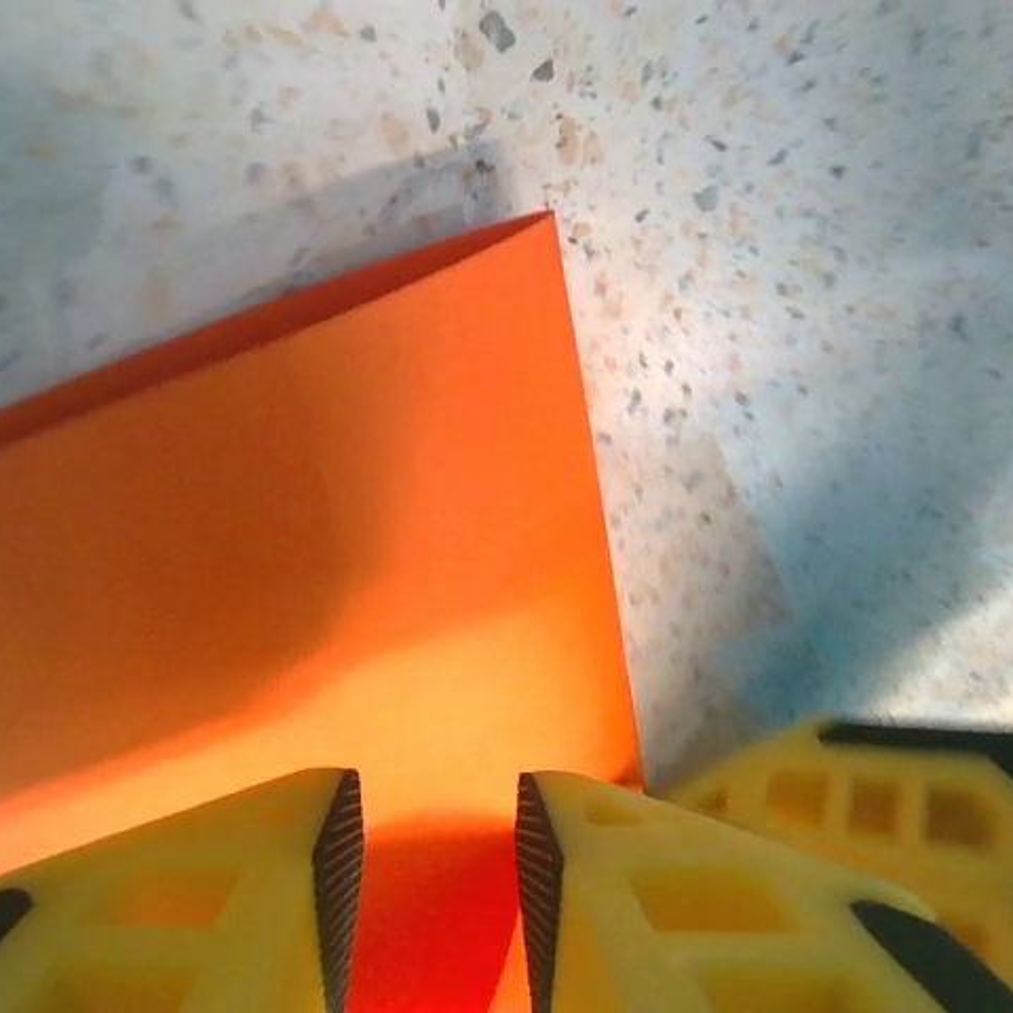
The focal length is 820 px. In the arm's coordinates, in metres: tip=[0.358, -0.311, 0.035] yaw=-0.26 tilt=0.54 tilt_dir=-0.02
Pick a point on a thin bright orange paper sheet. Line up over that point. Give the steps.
Thin bright orange paper sheet: at (298, 537)
Spot straight below the gripper: (363, 717)
Offset right in the image ≈ -0.007 m
Offset up in the image ≈ 0.028 m
Image right, in the arm's axes = (cos(yaw), sin(yaw)) = (cos(-0.26), sin(-0.26)) = (0.966, -0.257)
Image up, in the arm's axes = (-sin(yaw), cos(yaw)) = (0.257, 0.966)
Move = offset right · image right + offset up · image up = -0.007 · (0.966, -0.257) + 0.028 · (0.257, 0.966) = (0.000, 0.029) m
Target = tip + move = (0.358, -0.311) + (0.000, 0.029) = (0.358, -0.282) m
Length of the move = √(0.000² + 0.029²) = 0.029 m
Lined up to begin with (within 0.02 m)? 0.029 ≥ 0.02, so no
